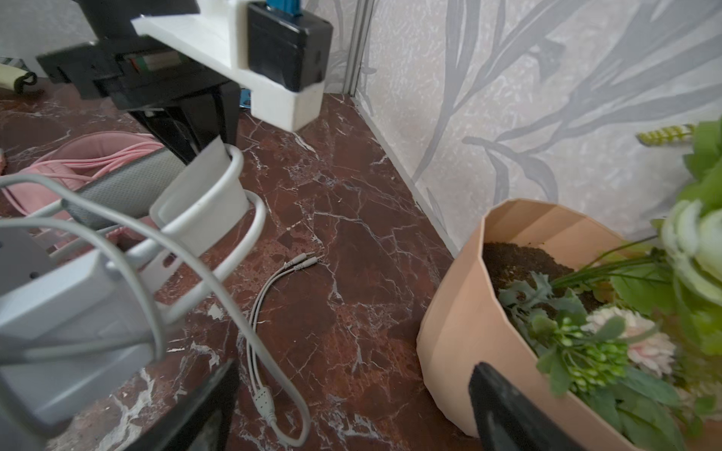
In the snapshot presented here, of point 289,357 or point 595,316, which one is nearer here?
point 595,316

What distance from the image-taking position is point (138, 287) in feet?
0.285

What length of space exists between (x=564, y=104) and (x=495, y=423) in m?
0.370

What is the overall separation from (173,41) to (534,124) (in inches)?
15.73

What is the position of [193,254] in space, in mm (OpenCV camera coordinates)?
(-74, 12, 110)

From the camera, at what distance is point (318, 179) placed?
49.0 centimetres

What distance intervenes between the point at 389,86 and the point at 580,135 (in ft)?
1.421

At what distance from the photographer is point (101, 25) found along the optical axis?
0.419 feet

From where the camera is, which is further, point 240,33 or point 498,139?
point 498,139

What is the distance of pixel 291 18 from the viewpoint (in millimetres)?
110

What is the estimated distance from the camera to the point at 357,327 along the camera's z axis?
1.086ft

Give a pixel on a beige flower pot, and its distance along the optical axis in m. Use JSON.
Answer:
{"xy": [469, 313], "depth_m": 0.204}

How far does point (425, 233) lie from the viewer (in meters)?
0.469

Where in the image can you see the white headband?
(201,193)

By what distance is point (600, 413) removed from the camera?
15.4 cm

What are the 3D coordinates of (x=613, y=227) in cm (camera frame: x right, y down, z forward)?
(27.7, 0.2, 29.3)

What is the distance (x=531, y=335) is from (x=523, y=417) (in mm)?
124

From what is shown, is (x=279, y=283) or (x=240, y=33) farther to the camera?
(x=279, y=283)

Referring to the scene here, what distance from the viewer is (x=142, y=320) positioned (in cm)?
9.2
